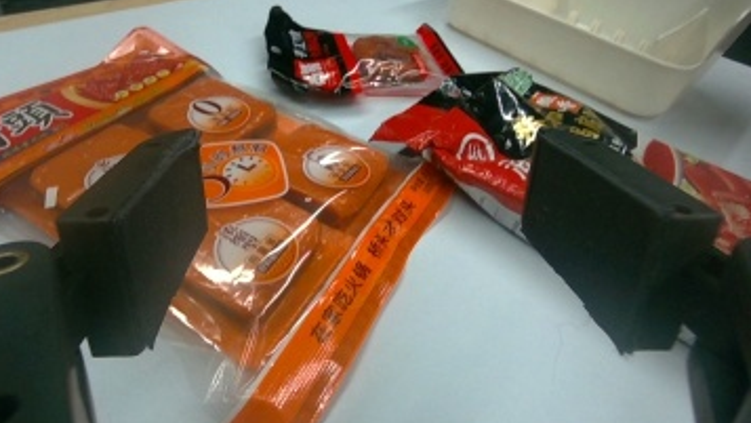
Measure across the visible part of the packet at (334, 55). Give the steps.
Actual size ≈ 15.0 cm
Edges: (267, 47), (459, 71)
Size in pixels = √((459 - 267)² + (71 - 47)²) = 193 px
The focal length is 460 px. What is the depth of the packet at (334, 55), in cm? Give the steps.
Distance = focal length × actual size / size in pixels = 460 × 15.0 / 193 = 35.8 cm
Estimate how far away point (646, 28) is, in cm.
43.7
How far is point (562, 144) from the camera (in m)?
0.09
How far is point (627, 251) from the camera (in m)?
0.08
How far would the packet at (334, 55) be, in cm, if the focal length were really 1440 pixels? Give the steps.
Distance = focal length × actual size / size in pixels = 1440 × 15.0 / 193 = 111.9 cm
